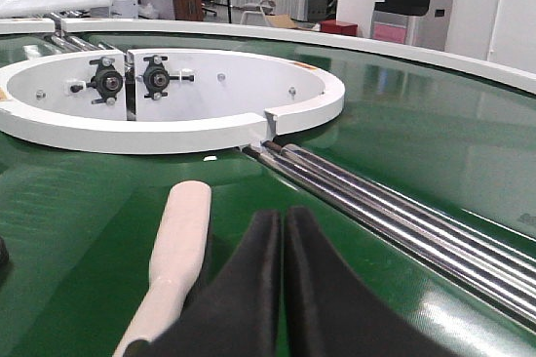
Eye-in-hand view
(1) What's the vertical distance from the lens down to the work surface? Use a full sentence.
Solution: The lens's height over the work surface is 25.8 cm.
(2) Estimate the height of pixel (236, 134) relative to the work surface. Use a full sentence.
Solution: Measured up from the work surface, pixel (236, 134) is at 2.5 cm.
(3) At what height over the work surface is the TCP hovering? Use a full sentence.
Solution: The tool tip's height over the work surface is 19.1 cm.
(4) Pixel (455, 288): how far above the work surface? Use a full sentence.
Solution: Measured up from the work surface, pixel (455, 288) is at 0.0 cm.
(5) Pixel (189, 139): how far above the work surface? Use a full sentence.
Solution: Measured up from the work surface, pixel (189, 139) is at 2.5 cm.
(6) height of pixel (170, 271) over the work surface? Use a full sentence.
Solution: Pixel (170, 271) is 6.2 cm above the work surface.
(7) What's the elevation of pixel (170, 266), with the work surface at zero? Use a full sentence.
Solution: Pixel (170, 266) is 6.1 cm above the work surface.
